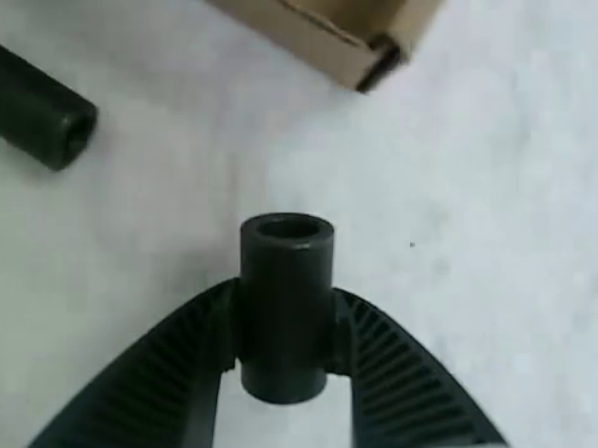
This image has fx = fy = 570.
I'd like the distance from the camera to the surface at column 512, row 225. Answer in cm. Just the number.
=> 16.8
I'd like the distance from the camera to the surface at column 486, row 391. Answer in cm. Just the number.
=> 16.9
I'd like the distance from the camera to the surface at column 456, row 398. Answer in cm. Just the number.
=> 9.5
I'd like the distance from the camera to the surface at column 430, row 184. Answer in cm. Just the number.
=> 16.5
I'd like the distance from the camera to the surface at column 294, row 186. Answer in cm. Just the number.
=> 16.0
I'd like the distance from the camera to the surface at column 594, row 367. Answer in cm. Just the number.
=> 17.2
